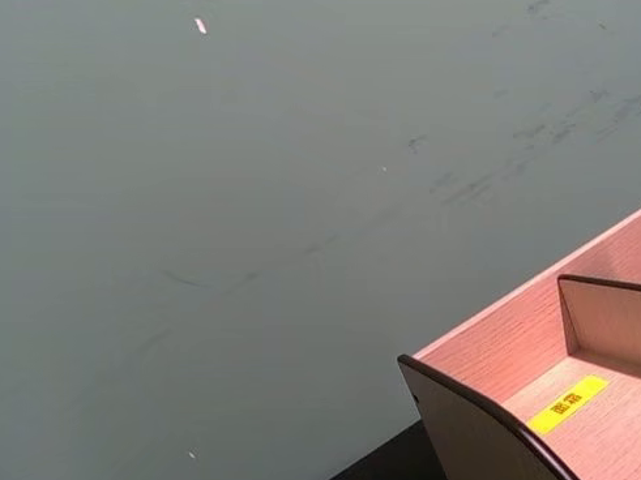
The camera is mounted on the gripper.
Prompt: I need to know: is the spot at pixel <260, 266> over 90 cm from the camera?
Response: no

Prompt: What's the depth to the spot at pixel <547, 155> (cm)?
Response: 43.7 cm

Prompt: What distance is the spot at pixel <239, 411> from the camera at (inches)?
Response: 15.7 in

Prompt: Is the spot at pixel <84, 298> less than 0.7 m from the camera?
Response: yes

